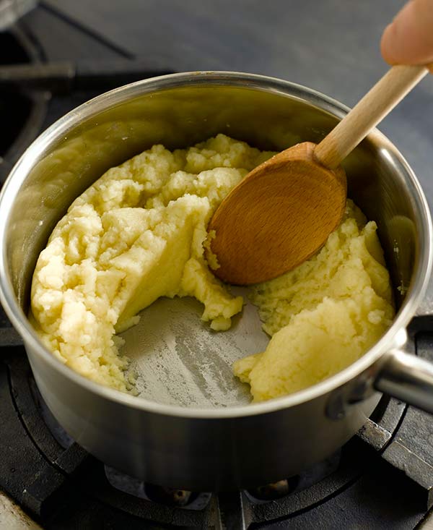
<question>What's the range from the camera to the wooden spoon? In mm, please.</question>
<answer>449</answer>
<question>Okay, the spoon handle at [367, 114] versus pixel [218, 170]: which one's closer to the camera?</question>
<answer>spoon handle at [367, 114]</answer>
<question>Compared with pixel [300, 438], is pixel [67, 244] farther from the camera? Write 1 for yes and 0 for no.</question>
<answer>1</answer>
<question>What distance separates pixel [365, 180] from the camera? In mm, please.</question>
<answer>464</answer>
